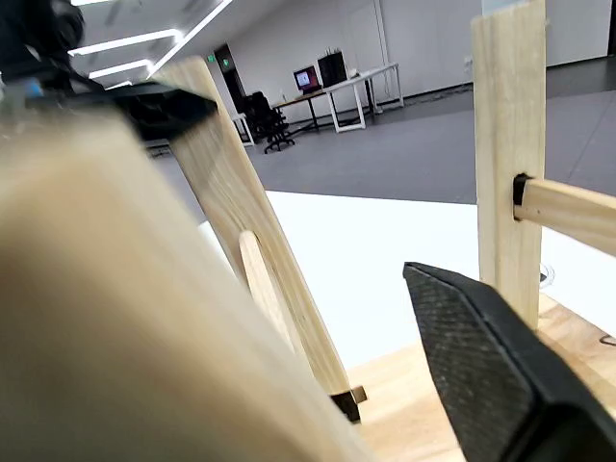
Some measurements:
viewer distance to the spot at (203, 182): 6.5 inches
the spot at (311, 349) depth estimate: 7.6 inches
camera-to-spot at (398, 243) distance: 16.3 inches
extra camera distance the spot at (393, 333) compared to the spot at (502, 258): 3.4 inches
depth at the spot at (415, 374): 9.4 inches
